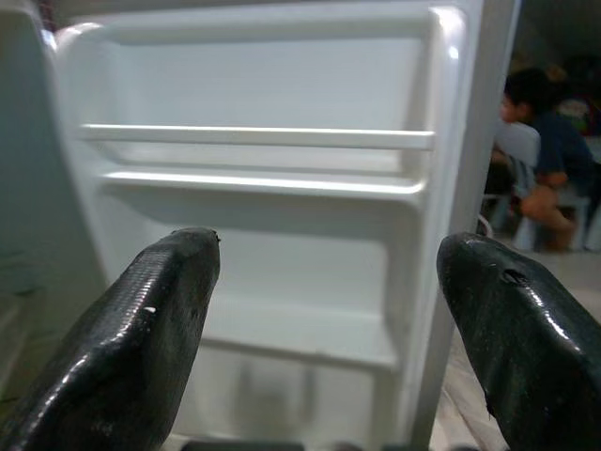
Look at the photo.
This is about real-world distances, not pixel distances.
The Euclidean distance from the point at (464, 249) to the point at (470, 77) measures 27.4 centimetres.
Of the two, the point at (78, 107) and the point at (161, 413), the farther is the point at (78, 107).
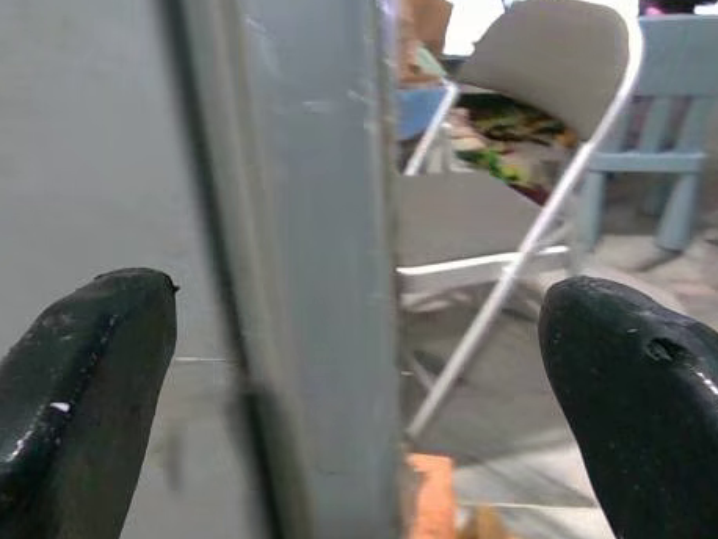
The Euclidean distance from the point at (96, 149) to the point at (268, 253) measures 4.8 centimetres.
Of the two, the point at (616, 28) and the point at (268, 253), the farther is the point at (616, 28).
